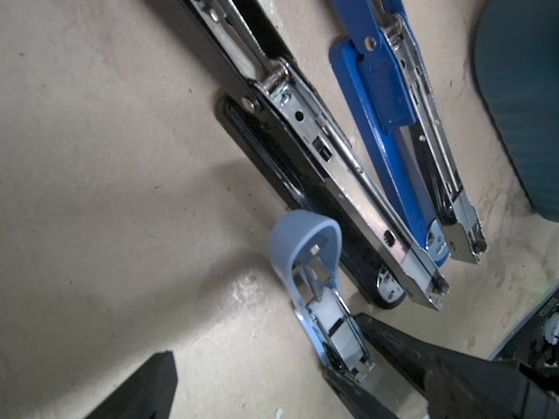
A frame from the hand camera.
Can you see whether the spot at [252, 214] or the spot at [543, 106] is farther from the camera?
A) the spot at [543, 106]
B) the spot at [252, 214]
A
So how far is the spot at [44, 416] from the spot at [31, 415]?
4 millimetres.
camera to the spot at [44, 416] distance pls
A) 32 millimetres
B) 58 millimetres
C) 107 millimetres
C
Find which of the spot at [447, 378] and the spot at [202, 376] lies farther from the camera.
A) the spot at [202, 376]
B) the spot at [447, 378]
A
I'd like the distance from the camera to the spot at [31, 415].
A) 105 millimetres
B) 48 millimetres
A
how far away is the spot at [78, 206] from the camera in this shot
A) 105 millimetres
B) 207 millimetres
A
